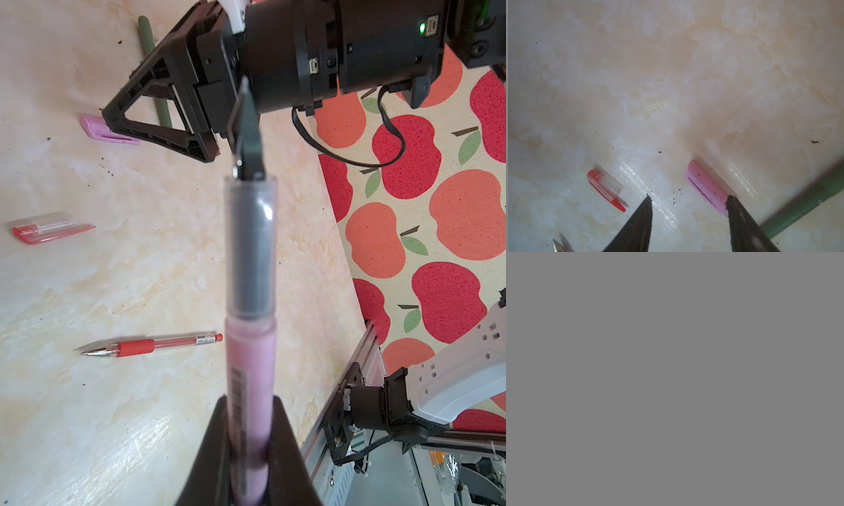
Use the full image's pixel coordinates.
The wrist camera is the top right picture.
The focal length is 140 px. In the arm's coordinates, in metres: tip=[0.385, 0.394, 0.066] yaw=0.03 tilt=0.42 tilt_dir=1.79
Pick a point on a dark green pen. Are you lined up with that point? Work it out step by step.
Dark green pen: at (829, 189)
Spot straight below the gripper: (691, 178)
Offset right in the picture: about 0.118 m
Offset up in the picture: about -0.004 m
Picture right, in the arm's axes = (cos(yaw), sin(yaw)) = (cos(0.03), sin(0.03)) = (1.000, 0.030)
Picture up, in the arm's axes = (-sin(yaw), cos(yaw)) = (-0.030, 1.000)
Move = offset right * picture right + offset up * picture up = 0.118 * (1.000, 0.030) + (-0.004) * (-0.030, 1.000) = (0.118, 0.000) m
Target = tip + move = (0.385, 0.394) + (0.118, 0.000) = (0.503, 0.394) m
Length of the move = sqrt(0.118^2 + 0.000^2) = 0.118 m
Lined up (within 0.02 m)? 0.118 >= 0.02, so no
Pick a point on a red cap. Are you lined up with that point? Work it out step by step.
Red cap: at (605, 187)
Spot straight below the gripper: (691, 178)
Offset right in the picture: about -0.090 m
Offset up in the picture: about -0.015 m
Picture right, in the arm's axes = (cos(yaw), sin(yaw)) = (cos(0.03), sin(0.03)) = (1.000, 0.030)
Picture up, in the arm's axes = (-sin(yaw), cos(yaw)) = (-0.030, 1.000)
Move = offset right * picture right + offset up * picture up = -0.090 * (1.000, 0.030) + (-0.015) * (-0.030, 1.000) = (-0.090, -0.018) m
Target = tip + move = (0.385, 0.394) + (-0.090, -0.018) = (0.295, 0.376) m
Length of the move = sqrt((-0.090)^2 + (-0.018)^2) = 0.092 m
Lined up (within 0.02 m)? 0.092 >= 0.02, so no
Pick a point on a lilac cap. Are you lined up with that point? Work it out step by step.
Lilac cap: at (705, 185)
Spot straight below the gripper: (691, 178)
Offset right in the picture: about 0.013 m
Offset up in the picture: about -0.005 m
Picture right, in the arm's axes = (cos(yaw), sin(yaw)) = (cos(0.03), sin(0.03)) = (1.000, 0.030)
Picture up, in the arm's axes = (-sin(yaw), cos(yaw)) = (-0.030, 1.000)
Move = offset right * picture right + offset up * picture up = 0.013 * (1.000, 0.030) + (-0.005) * (-0.030, 1.000) = (0.013, -0.005) m
Target = tip + move = (0.385, 0.394) + (0.013, -0.005) = (0.398, 0.389) m
Length of the move = sqrt(0.013^2 + (-0.005)^2) = 0.014 m
Lined up (within 0.02 m)? 0.014 < 0.02, so yes
